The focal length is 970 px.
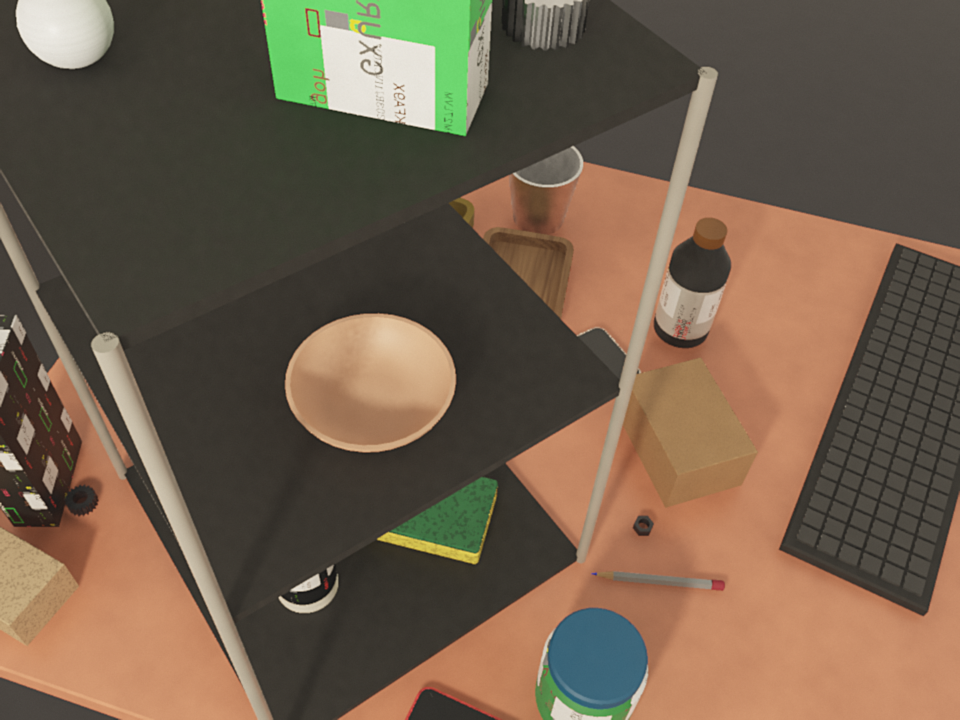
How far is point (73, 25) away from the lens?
41.7 cm

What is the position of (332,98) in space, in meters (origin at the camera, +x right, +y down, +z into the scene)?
(-0.065, -0.115, 0.427)

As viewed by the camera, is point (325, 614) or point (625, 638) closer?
point (625, 638)

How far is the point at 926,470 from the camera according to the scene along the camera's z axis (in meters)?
0.911

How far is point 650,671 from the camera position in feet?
2.626

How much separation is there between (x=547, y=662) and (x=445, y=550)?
0.153 m

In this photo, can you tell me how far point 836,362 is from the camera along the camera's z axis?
1009mm

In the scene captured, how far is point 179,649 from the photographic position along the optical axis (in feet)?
2.616

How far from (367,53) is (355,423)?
0.281m

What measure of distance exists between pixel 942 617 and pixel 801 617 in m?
0.124

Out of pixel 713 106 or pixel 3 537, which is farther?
pixel 713 106

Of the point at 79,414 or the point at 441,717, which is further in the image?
the point at 79,414

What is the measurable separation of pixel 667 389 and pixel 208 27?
566 mm

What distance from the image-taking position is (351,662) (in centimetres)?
78.8

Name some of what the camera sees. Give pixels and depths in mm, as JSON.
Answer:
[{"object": "box", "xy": [687, 433], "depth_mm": 876}, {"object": "jar", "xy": [591, 668], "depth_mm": 704}]

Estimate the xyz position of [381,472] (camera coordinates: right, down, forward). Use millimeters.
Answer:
(-62, 71, 609)

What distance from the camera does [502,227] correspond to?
108.9 centimetres

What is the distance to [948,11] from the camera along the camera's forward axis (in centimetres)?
307.9
